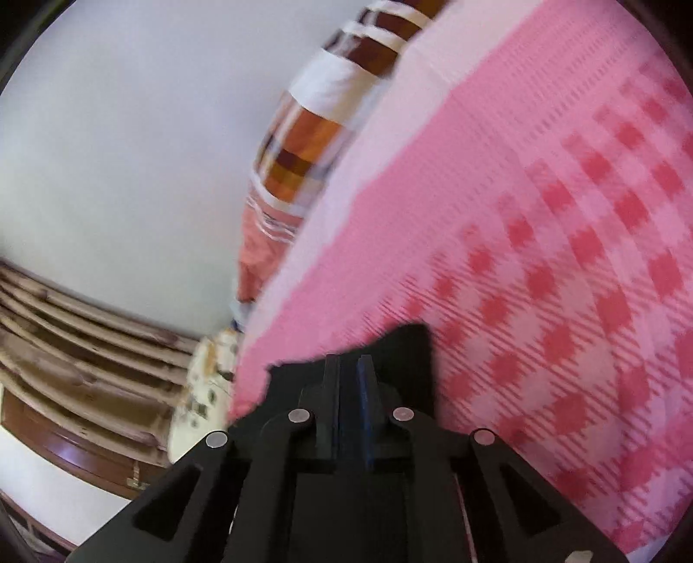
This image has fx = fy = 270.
The black pants at (407, 346) and the point at (316, 213) are 349 mm apart.
Comparing the black pants at (407, 346) with the point at (154, 205), the nearer to the camera is the black pants at (407, 346).
The estimated distance from the point at (370, 343) to the point at (267, 106) is 524 mm.
From the lens, the point at (267, 106) is about 432 mm away.
